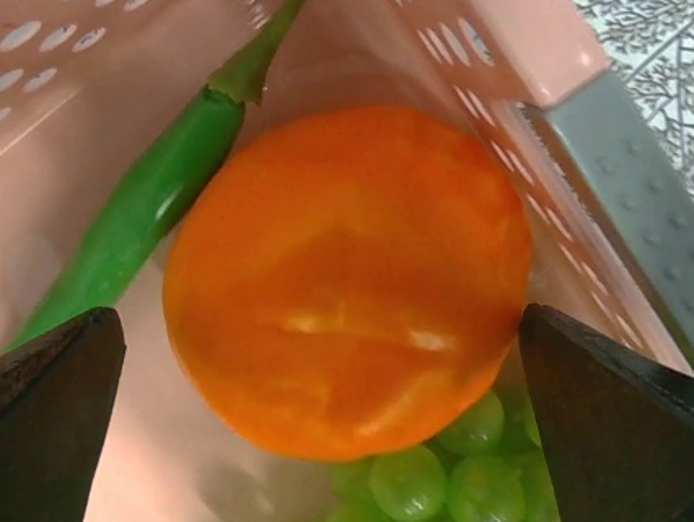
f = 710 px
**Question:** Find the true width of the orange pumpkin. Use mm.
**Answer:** 79

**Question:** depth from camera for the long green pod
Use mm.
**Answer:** 159

